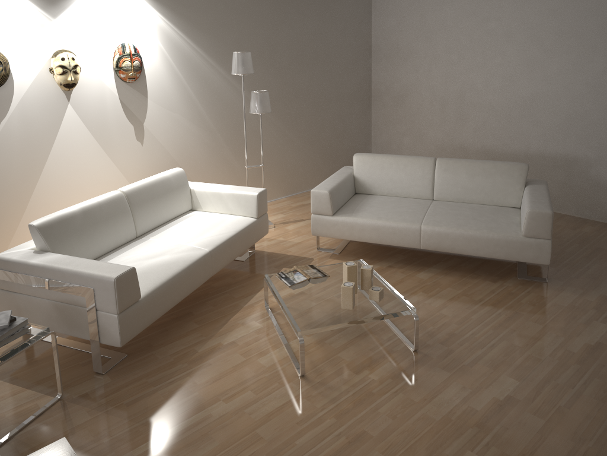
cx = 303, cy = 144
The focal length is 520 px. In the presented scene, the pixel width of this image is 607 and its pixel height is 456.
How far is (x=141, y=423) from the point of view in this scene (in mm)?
2423

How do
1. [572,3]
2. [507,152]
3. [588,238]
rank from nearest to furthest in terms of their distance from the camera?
1. [588,238]
2. [572,3]
3. [507,152]

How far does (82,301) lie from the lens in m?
2.74

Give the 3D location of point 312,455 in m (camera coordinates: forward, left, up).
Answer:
(2.22, -0.04, -1.32)

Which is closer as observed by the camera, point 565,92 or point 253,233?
point 253,233

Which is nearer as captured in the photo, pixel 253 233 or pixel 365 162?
pixel 253 233

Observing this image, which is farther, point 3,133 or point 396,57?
point 396,57

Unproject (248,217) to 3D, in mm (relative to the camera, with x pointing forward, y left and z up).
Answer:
(4132, 441, -574)

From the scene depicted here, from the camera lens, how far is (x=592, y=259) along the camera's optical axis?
4.11 meters

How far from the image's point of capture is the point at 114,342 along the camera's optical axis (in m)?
2.71

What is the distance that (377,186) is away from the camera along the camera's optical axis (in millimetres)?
4581

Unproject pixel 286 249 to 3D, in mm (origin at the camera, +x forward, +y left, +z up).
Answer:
(4439, 144, -895)

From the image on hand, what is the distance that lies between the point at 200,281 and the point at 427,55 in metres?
3.96

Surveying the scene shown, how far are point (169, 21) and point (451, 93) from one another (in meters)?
3.20

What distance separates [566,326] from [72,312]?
9.44 feet

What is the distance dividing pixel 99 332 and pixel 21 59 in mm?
2277

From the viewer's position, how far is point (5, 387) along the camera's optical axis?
2.70 metres

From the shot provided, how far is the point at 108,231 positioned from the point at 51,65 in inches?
59.4

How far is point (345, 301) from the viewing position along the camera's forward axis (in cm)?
292

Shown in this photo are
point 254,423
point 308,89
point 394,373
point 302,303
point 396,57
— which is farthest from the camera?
point 396,57

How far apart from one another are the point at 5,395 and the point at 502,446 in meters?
2.41

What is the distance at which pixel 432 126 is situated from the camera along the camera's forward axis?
6.18m

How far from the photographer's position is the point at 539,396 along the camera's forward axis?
8.37 ft
